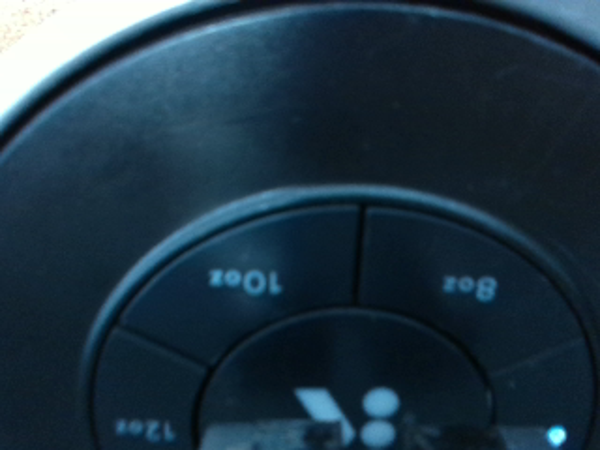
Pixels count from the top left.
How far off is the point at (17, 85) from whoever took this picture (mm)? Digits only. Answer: 59
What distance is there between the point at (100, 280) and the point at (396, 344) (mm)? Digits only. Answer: 36
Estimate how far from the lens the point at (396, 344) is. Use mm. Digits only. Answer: 71
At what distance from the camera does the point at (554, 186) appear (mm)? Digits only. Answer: 63
